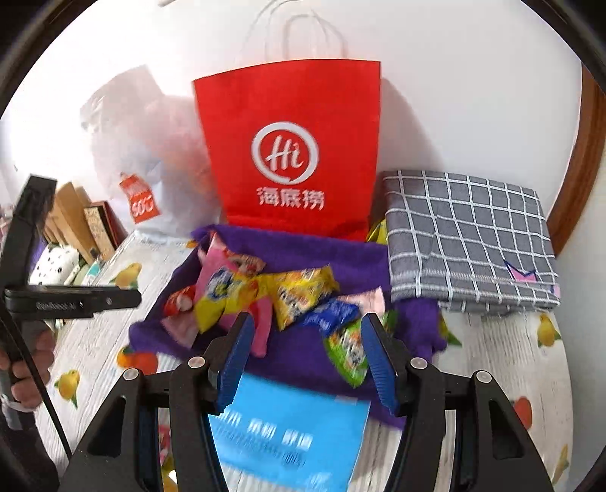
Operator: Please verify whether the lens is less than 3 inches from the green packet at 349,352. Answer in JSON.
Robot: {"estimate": false}
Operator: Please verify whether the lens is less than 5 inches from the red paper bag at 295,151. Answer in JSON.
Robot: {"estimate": false}
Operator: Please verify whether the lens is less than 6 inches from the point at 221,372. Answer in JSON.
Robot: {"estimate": true}
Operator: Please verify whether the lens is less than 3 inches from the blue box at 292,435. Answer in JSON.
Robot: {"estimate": false}
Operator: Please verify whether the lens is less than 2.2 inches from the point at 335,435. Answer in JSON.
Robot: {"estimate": false}
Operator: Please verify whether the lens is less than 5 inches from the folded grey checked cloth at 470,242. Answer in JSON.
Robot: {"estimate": false}
